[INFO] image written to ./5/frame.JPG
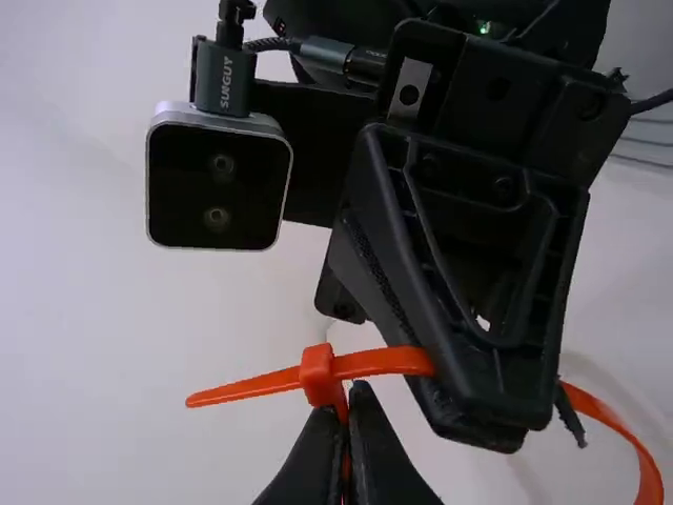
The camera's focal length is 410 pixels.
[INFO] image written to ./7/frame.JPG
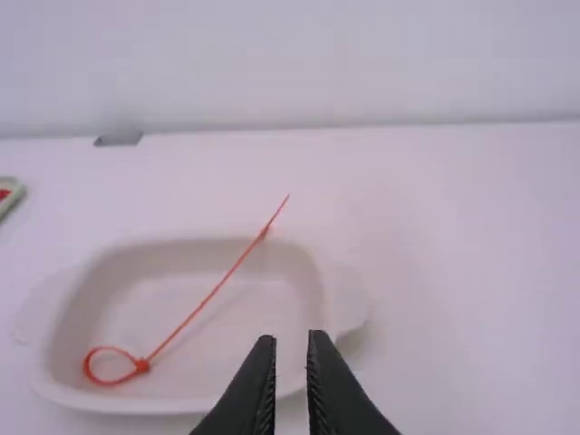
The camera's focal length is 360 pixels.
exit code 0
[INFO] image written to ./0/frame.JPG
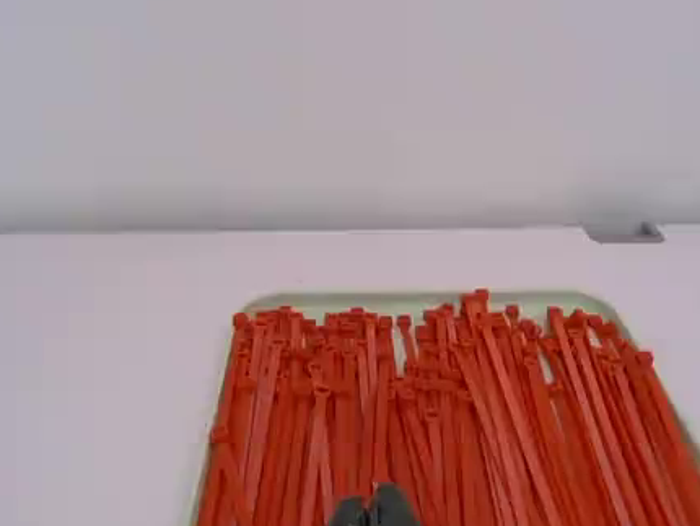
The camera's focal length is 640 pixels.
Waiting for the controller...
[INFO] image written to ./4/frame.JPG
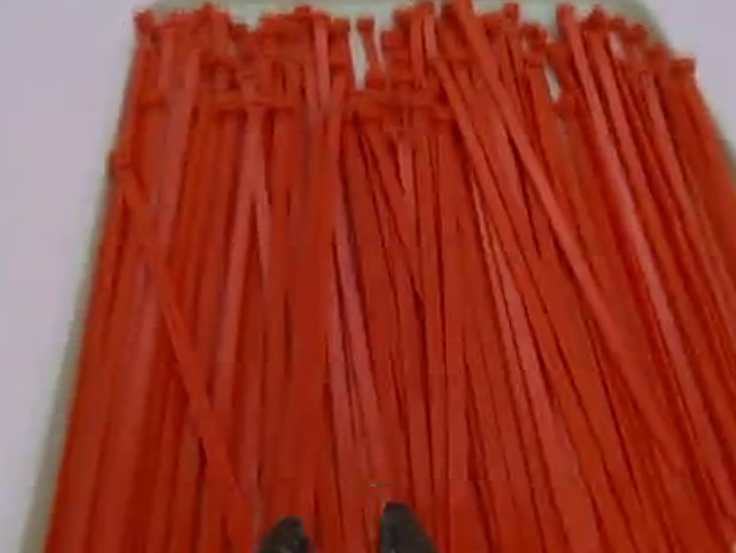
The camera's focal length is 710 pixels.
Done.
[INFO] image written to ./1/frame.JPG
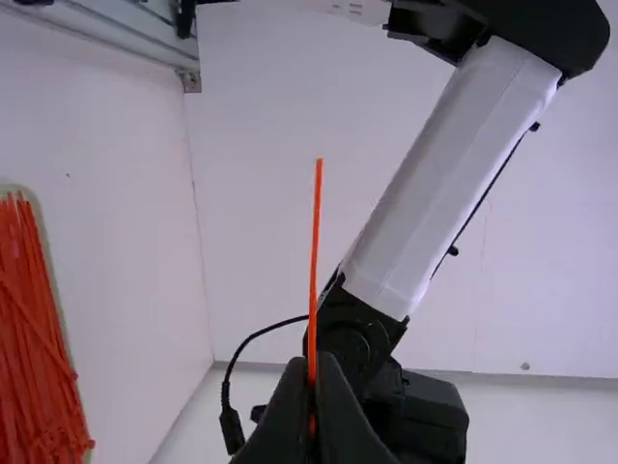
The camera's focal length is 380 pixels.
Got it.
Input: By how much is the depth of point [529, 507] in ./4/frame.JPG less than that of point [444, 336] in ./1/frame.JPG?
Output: 63.0 centimetres
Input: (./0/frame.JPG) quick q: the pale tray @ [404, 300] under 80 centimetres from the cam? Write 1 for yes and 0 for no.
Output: 1
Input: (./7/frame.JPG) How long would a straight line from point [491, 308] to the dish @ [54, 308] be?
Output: approximately 32.2 centimetres
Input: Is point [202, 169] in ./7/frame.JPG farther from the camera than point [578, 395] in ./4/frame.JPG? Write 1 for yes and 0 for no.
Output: 1
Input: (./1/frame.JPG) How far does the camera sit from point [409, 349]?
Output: approximately 84.5 centimetres
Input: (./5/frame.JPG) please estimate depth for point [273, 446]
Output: approximately 62.5 centimetres
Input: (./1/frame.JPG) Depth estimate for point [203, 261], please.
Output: approximately 84.6 centimetres
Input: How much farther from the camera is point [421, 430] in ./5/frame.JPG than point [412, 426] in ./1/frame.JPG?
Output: 31.0 centimetres
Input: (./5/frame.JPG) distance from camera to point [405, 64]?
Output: approximately 12.0 centimetres
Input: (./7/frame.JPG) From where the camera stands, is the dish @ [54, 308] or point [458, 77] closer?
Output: the dish @ [54, 308]
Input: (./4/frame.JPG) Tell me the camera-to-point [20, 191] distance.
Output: approximately 28.0 centimetres
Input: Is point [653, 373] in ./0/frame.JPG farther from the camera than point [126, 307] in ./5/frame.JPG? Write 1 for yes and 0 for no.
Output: 0
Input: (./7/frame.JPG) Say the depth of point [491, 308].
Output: approximately 28.1 centimetres
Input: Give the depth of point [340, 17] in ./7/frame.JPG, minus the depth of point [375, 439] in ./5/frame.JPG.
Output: 39.4 centimetres
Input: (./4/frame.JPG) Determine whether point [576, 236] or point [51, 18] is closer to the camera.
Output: point [576, 236]
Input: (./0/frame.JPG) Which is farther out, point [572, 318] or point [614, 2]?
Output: point [614, 2]
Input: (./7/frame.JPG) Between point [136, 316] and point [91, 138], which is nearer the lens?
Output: point [136, 316]
